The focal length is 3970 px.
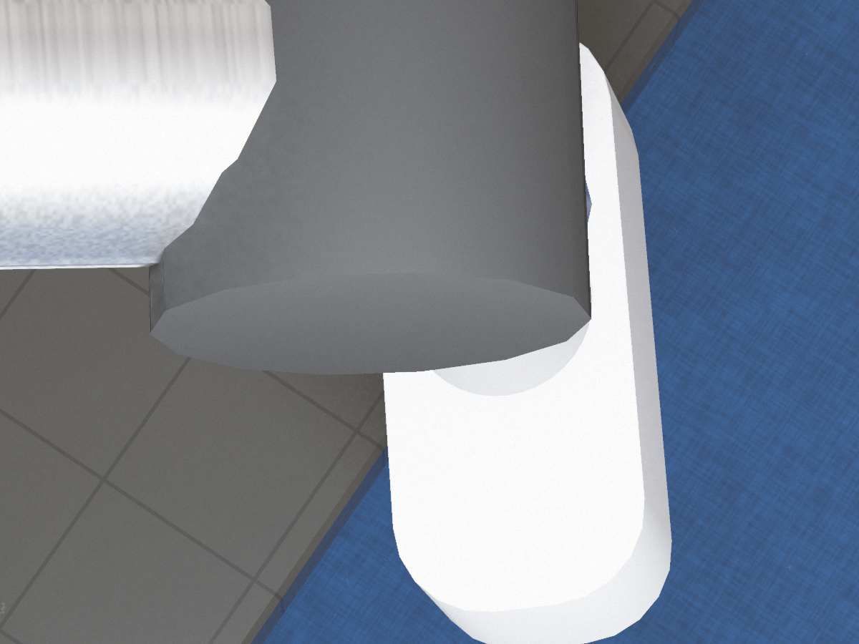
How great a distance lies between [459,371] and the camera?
0.85 meters

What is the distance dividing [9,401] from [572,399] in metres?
0.29

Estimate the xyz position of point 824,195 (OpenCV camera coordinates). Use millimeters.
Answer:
(190, -61, 1905)

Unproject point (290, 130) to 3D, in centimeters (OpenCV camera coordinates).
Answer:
(-2.5, -3.4, 70.6)

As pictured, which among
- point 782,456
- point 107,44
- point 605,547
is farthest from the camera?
point 782,456

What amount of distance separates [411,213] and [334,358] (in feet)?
0.23

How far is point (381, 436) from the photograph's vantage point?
1.11 metres

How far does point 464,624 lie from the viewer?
88.0cm

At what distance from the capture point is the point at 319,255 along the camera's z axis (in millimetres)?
699

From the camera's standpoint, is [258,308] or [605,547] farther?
[605,547]

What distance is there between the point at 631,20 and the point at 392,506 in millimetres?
309

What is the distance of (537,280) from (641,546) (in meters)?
0.16

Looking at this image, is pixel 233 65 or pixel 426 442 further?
pixel 426 442

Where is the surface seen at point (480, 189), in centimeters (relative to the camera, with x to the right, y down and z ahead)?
(0.9, -2.4, 70.8)

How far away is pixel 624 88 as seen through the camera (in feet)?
3.73

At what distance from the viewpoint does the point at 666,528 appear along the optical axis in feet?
2.91

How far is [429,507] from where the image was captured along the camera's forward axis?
0.87 metres

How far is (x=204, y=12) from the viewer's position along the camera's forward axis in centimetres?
70.9

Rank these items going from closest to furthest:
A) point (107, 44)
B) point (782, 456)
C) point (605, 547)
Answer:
point (107, 44) → point (605, 547) → point (782, 456)

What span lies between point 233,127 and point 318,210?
2.3 cm

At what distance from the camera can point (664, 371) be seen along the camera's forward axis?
1.88 meters

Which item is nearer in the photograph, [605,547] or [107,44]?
[107,44]

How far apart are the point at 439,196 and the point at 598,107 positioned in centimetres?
18.7
